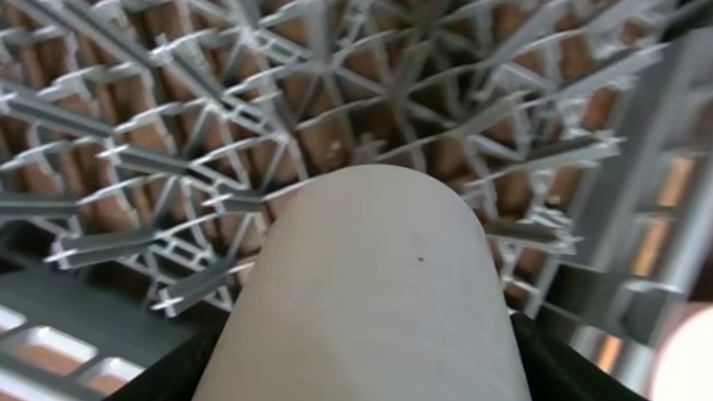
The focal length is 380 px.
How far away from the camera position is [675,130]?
0.21m

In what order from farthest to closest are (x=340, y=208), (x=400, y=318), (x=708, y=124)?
(x=708, y=124)
(x=340, y=208)
(x=400, y=318)

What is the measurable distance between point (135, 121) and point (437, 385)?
0.26m

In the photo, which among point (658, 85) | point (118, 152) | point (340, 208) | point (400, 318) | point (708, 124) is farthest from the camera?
point (658, 85)

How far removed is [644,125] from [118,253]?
0.32m

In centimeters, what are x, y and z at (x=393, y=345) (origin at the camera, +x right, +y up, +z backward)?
(0.6, -2.3, -6.0)

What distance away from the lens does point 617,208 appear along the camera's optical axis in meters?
0.23

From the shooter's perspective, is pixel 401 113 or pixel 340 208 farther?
pixel 401 113

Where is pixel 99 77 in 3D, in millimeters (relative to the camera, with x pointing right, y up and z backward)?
(-174, 83, -256)

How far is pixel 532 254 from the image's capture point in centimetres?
26.5

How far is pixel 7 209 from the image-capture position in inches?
7.97

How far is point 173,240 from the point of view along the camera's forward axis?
0.25 m

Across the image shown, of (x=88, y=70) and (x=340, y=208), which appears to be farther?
(x=88, y=70)

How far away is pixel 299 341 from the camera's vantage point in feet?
0.20

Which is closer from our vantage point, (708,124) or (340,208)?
(340,208)

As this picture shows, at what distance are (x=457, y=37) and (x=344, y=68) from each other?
3.22 inches

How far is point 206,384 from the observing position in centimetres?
6.7

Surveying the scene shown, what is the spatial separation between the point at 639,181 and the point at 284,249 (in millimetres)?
232

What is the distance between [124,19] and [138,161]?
0.13 m

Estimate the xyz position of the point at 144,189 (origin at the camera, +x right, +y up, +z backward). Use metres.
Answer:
(-0.145, 0.007, -0.259)

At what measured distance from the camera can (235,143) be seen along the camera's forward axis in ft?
0.84

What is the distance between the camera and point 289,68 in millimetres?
258
